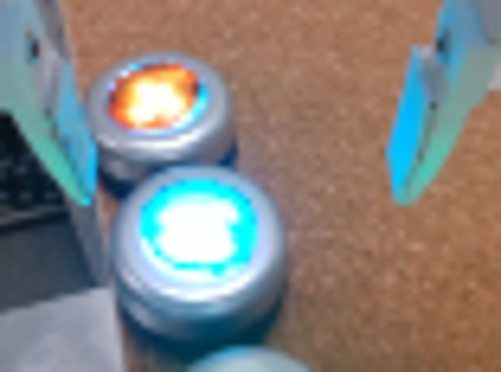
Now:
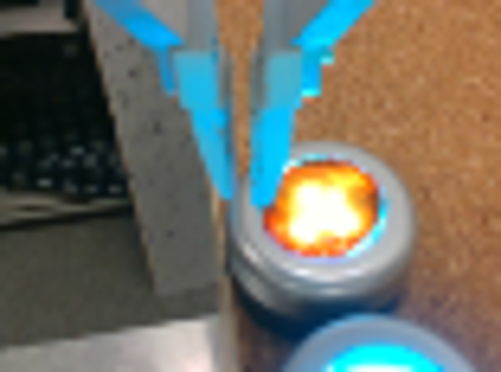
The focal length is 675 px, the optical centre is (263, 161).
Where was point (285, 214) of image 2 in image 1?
[125, 103]
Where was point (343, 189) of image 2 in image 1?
[171, 83]
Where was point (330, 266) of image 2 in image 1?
[160, 136]
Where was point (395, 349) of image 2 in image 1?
[202, 181]
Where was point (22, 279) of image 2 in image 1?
out of view
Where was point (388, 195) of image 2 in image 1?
[207, 84]
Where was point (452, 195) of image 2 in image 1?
[276, 96]
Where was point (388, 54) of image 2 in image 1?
out of view
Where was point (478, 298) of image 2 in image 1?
[291, 164]
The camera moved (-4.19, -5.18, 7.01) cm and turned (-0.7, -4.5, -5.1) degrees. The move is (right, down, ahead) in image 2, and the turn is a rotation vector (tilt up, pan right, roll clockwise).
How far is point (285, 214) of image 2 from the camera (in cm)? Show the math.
In image 1: (125, 103)
Lens distortion: small
Corrected for the turn = (125, 103) rotated by (0.7, 4.5, 5.1) degrees = (185, 86)
Disparity in y = 86 - 214 = -128 px
Pixels from centre = 86 - 161 = -75 px
Depth = (focal length * move down - pixels from centre * move ahead) / disparity = (675 * (-5.18) - (-75) * 7.01) / (-128) = (-3496.5 - (-525.75)) / (-128) = -2970.75 / (-128) = 23.2 cm
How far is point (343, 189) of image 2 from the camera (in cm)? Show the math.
In image 1: (171, 83)
Lens distortion: small
Corrected for the turn = (171, 83) rotated by (0.7, 4.5, 5.1) degrees = (232, 70)
Disparity in y = 70 - 189 = -119 px
Pixels from centre = 70 - 161 = -91 px
Depth = (focal length * move down - pixels from centre * move ahead) / disparity = (675 * (-5.18) - (-91) * 7.01) / (-119) = (-3496.5 - (-637.91)) / (-119) = -2858.59 / (-119) = 24.0 cm
